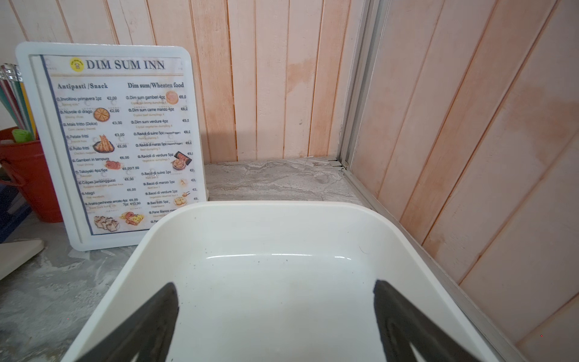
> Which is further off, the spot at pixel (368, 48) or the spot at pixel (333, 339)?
spot at pixel (368, 48)
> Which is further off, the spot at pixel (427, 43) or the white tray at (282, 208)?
spot at pixel (427, 43)
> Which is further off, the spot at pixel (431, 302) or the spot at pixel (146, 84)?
spot at pixel (146, 84)
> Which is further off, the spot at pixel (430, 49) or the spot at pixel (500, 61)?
spot at pixel (430, 49)
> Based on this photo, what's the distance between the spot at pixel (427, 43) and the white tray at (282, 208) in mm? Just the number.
323
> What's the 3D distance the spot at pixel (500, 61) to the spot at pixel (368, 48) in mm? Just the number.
235
